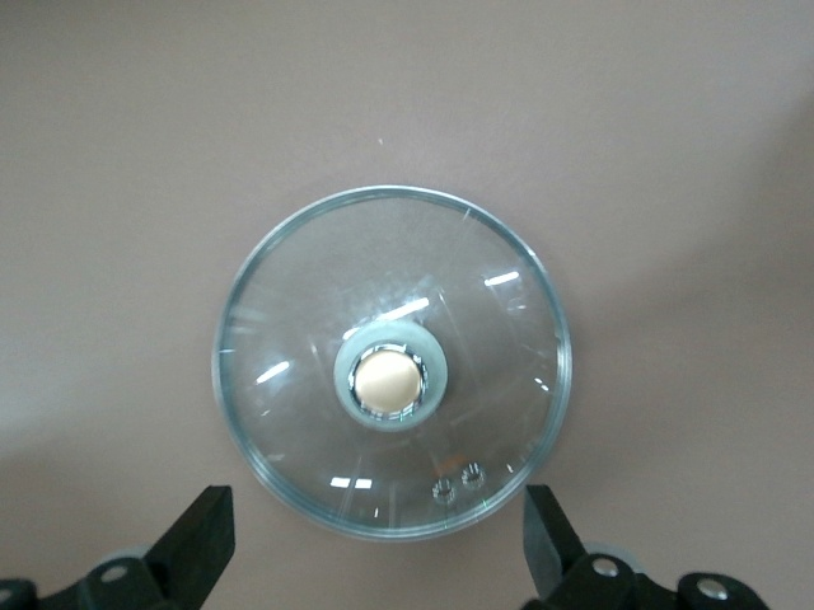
Prompt: Report the distance the lid lies ahead of the fingertips along the gripper's heading. Use mm. A rough figure will do. Number only.
Response: 119

Prompt: wrist cam says up or down from the tool axis for the lid?
Response: up

